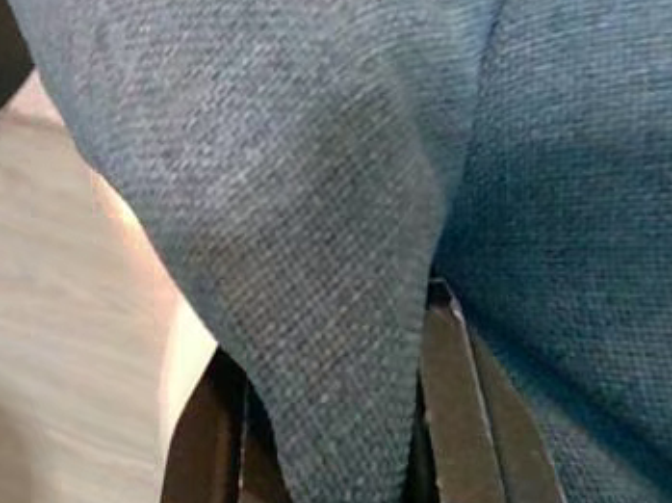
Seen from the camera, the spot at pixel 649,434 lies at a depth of 3.9 inches.
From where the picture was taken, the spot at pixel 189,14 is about 3.0 inches away.
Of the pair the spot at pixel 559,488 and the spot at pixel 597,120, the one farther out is the spot at pixel 597,120.
